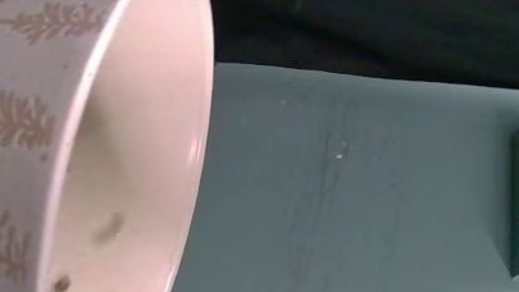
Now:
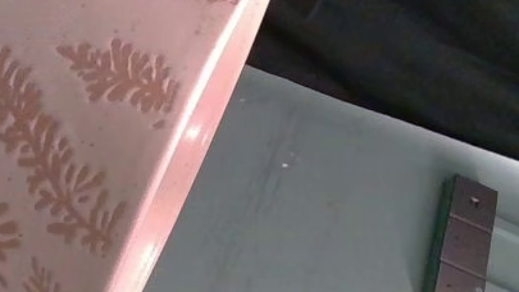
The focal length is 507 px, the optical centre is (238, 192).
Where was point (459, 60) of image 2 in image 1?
[498, 7]
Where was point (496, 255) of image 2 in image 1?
out of view
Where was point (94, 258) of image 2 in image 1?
[17, 287]
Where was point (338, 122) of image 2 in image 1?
[385, 100]
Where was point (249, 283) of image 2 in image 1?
[326, 281]
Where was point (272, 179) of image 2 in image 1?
[328, 173]
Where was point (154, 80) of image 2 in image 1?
[34, 119]
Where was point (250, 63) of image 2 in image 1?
[279, 64]
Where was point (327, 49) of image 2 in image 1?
[355, 31]
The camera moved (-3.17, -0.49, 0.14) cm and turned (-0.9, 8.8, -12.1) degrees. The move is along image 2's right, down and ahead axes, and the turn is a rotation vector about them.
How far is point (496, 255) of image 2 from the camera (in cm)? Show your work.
Same point in image 1: out of view, so can't triangulate
Depth ≈ 88.8 cm
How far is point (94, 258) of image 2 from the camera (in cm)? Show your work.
Same point in image 1: (17, 287)
Lens distortion: small
With the camera's turn undone = (17, 287) rotated by (0.9, -8.8, 12.1) degrees = (-98, 226)
Disparity in x = -98 - 94 = -192 px
Pixels from centre = -98 - 238 = -336 px
Depth = (focal length × move right - pixels from centre × move ahead) / disparity = (507 × (-3.17) - (-336) × 0.14) / (-192) = (-1607.19 - (-47.04)) / (-192) = -1560.15 / (-192) = 8.1 cm
